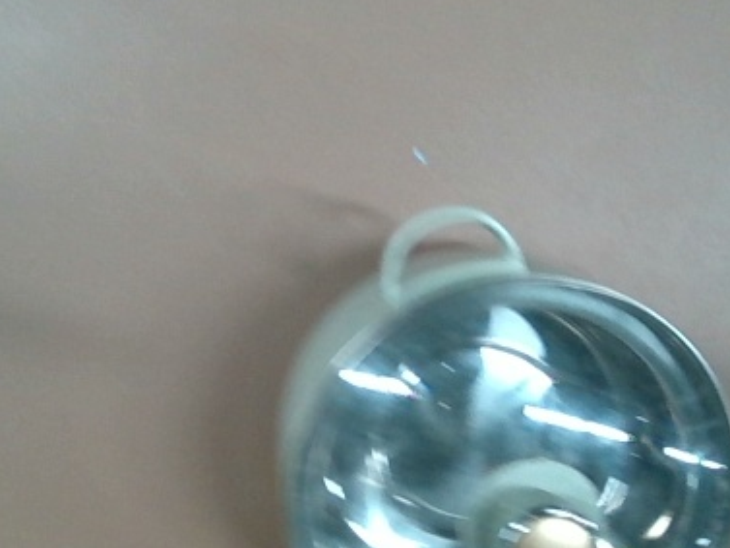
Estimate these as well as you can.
So how far away from us is pixel (401, 138) in this picture?
Answer:
around 49.8 cm
Tell me the distance from the viewpoint to the lid located at (454, 442).
Answer:
around 49.3 cm
What's the distance to pixel (88, 124) from the camera position?
Answer:
around 48.0 cm
How far away from the viewer does pixel (384, 339) sit?
Answer:
around 37.4 cm
For this image, determine the depth of pixel (105, 446).
Answer:
around 50.1 cm
What's the distance from my viewpoint to pixel (31, 250)?
Answer:
around 48.4 cm
